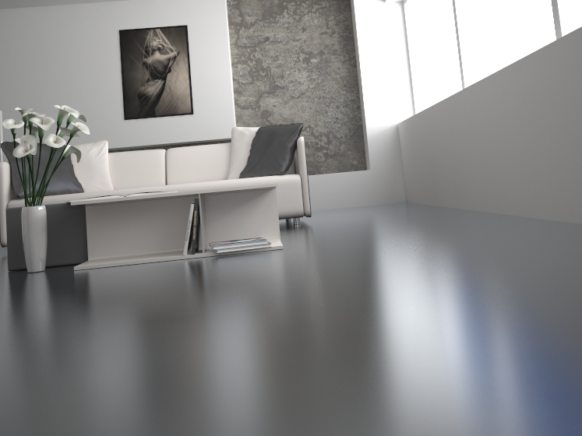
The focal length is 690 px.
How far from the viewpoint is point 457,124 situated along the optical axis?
5056 mm

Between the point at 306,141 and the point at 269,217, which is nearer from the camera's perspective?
the point at 269,217

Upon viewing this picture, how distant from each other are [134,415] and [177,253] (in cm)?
249

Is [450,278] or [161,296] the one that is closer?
[450,278]

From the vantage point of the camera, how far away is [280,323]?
1569 mm

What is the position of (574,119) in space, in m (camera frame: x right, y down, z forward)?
(1.30, -0.44, 3.05)

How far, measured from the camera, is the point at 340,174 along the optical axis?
298 inches

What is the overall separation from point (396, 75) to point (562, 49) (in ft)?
14.9

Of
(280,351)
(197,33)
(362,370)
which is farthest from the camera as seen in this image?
(197,33)

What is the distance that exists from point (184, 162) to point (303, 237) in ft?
6.92

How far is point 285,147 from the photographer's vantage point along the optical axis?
5.28 meters

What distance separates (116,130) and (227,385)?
6727mm

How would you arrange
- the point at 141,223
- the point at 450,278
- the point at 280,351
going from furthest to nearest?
the point at 141,223 > the point at 450,278 > the point at 280,351

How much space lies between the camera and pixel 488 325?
1344 millimetres

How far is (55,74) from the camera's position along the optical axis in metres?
7.46

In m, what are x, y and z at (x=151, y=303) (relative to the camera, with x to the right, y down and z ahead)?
(-0.40, 0.24, 2.06)

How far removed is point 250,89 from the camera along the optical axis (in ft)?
25.5

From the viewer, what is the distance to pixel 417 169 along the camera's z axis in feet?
22.1

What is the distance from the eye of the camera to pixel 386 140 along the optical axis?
7554 mm

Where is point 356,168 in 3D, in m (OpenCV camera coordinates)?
(0.75, -0.56, 7.84)

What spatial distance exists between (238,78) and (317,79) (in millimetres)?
906

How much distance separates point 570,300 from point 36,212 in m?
2.63

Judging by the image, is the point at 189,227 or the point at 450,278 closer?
the point at 450,278
